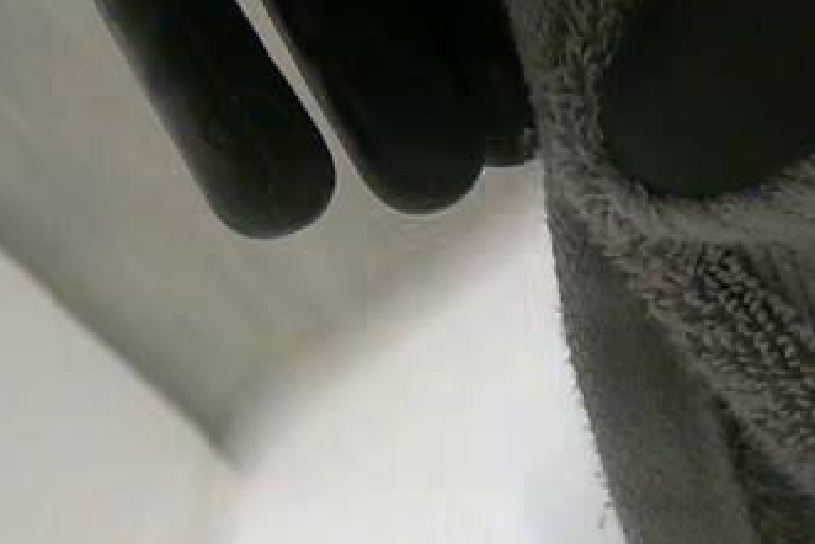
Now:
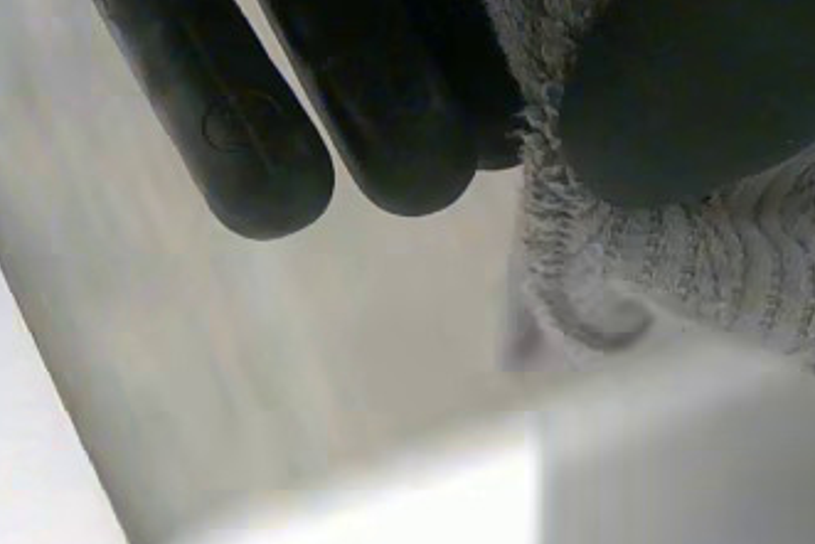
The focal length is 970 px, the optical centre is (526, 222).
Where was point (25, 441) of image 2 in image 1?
[79, 377]
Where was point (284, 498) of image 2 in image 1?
[315, 352]
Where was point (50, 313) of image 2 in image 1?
[51, 264]
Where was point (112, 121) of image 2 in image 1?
[37, 77]
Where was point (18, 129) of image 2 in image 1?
out of view
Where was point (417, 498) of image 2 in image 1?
[428, 316]
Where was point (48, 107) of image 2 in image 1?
out of view
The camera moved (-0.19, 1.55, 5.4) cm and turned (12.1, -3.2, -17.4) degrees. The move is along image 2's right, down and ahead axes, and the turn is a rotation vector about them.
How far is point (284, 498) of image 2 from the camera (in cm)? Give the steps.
Same point in image 1: (315, 352)
Lens distortion: small
With the camera's turn undone = (315, 352) rotated by (-12.1, 3.2, 17.4) degrees = (301, 499)
Disparity in x = 301 - 284 = 17 px
Pixels from centre = 301 - 526 = -225 px
Depth = (focal length * move right - pixels from centre * move ahead) / disparity = (970 * (-0.19) - (-225) * 5.4) / 17 = (-184.3 - (-1215)) / 17 = 1030.7 / 17 = 60.6 cm
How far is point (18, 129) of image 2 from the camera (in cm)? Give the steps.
Same point in image 1: out of view, so can't triangulate
Depth ~ 56.1 cm
